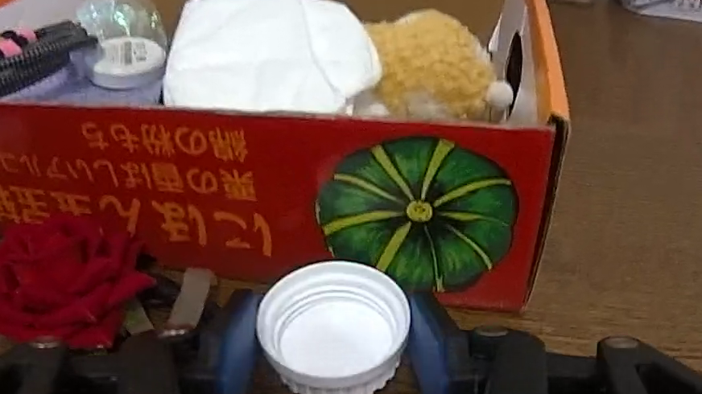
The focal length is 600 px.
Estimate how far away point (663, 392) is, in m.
0.074
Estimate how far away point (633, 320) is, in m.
0.180
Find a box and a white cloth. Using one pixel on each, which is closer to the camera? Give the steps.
Box: at (231, 194), depth ~ 18.5 cm
White cloth: at (244, 49), depth ~ 22.3 cm
Compare the depths: 18.5 < 22.3
Answer: box
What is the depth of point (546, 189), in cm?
15.9
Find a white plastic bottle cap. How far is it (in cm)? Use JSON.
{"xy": [333, 325], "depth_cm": 12.0}
